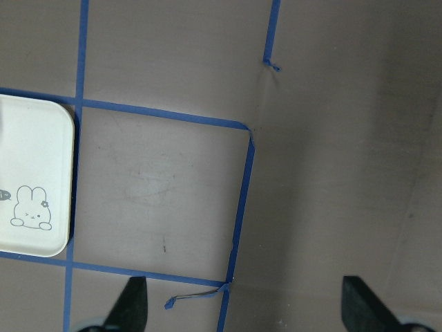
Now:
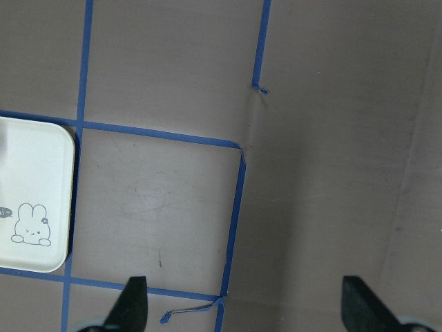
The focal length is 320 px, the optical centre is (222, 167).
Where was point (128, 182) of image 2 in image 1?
[131, 165]
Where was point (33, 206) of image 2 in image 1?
[32, 189]
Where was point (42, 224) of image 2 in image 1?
[42, 207]
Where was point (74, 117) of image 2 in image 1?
[73, 95]
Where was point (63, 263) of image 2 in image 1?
[65, 247]
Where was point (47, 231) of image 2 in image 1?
[47, 214]
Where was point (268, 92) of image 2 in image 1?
[280, 69]
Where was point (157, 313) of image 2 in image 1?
[162, 298]
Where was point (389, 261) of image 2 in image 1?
[401, 249]
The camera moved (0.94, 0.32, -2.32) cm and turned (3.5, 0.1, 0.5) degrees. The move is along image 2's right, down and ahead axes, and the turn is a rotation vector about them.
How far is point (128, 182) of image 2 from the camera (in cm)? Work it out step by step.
Same point in image 1: (131, 165)
Lens distortion: small
With the camera's turn undone = (131, 165) rotated by (-3.5, -0.1, -0.5) degrees = (130, 185)
Disparity in y = 185 - 182 = 3 px, too small to triangulate
Depth ≈ 47.0 cm
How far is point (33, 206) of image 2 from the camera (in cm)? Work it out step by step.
Same point in image 1: (32, 189)
Lens distortion: small
With the camera's turn undone = (32, 189) rotated by (-3.5, -0.1, -0.5) degrees = (30, 210)
Disparity in y = 210 - 206 = 4 px, too small to triangulate
Depth ≈ 47.3 cm
